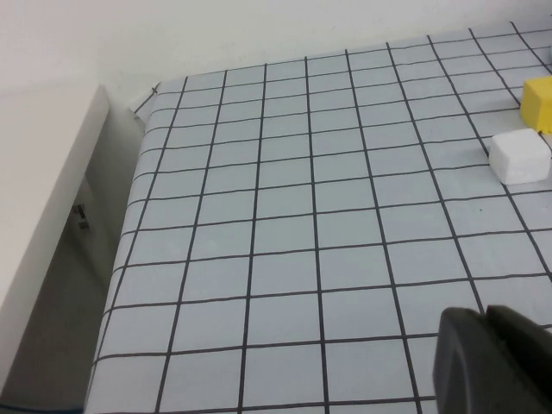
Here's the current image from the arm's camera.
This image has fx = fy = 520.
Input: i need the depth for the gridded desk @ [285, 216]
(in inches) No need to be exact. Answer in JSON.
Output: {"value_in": 16}
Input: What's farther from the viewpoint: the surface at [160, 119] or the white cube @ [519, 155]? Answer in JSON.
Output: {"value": "surface at [160, 119]"}
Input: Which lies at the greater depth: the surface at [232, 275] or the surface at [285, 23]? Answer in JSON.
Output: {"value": "surface at [285, 23]"}
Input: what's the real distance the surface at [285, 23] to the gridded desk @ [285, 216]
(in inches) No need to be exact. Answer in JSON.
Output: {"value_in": 12}
